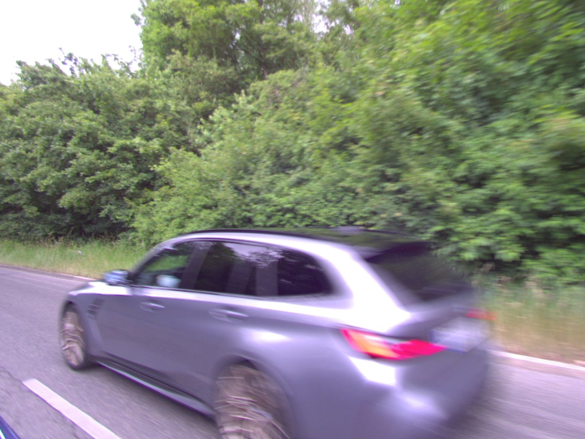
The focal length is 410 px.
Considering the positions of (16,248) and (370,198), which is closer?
(370,198)

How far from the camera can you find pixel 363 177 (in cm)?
696

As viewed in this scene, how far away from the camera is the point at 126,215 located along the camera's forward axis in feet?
47.6

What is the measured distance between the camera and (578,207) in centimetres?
460

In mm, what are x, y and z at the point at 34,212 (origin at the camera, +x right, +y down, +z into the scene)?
(-10483, -263, 17274)

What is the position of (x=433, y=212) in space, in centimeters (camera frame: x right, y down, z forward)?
(214, -11, 605)

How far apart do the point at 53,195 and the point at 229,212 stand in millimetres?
11449

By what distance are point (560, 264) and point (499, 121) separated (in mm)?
2472

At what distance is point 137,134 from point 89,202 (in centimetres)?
302

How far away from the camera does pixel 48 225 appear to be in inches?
709

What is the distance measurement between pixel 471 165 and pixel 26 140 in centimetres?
1840

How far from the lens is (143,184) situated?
632 inches

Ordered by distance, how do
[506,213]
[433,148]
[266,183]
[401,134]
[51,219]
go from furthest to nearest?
[51,219] > [266,183] > [433,148] > [401,134] > [506,213]

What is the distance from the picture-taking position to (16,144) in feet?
64.9

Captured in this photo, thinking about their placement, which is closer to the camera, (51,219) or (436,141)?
(436,141)

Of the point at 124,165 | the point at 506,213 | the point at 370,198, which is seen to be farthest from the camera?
the point at 124,165

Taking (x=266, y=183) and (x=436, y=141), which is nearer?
(x=436, y=141)

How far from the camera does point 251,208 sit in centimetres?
883

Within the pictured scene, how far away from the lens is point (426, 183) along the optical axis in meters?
5.78

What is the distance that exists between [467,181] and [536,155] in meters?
0.98

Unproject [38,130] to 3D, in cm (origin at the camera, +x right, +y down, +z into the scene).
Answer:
(-922, -316, 1539)

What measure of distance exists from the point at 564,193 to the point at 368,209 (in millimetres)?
2873

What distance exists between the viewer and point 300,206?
7.84 meters
